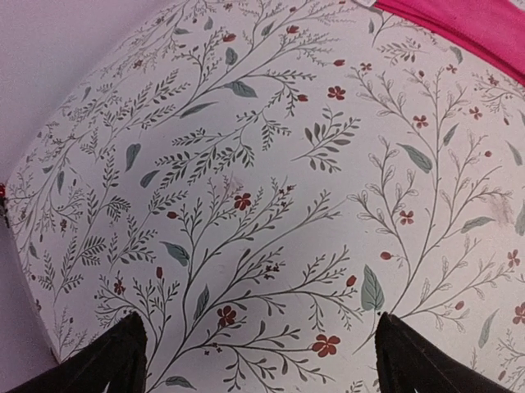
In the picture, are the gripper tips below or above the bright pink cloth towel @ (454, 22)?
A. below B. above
A.
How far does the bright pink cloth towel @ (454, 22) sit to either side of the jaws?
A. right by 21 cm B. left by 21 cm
A.
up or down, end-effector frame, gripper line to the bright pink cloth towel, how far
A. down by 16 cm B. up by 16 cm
B.
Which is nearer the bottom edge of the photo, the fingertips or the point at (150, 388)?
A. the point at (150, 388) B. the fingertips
A.
